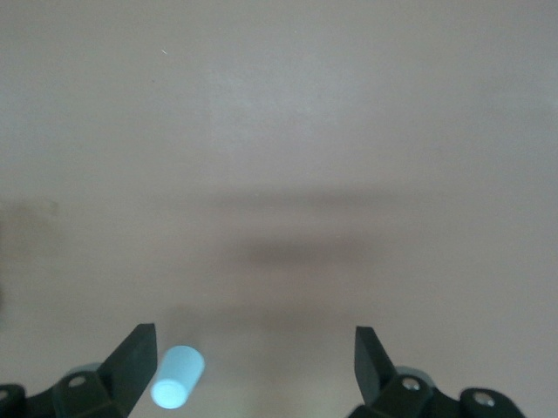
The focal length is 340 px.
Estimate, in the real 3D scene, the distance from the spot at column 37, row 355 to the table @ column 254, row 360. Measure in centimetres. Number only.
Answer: 40.7
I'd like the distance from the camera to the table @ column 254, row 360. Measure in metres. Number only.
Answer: 0.624
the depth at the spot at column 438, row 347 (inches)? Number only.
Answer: 24.1
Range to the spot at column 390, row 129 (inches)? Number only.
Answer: 21.0
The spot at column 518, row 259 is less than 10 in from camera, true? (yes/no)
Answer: no
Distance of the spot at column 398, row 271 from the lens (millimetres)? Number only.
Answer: 584
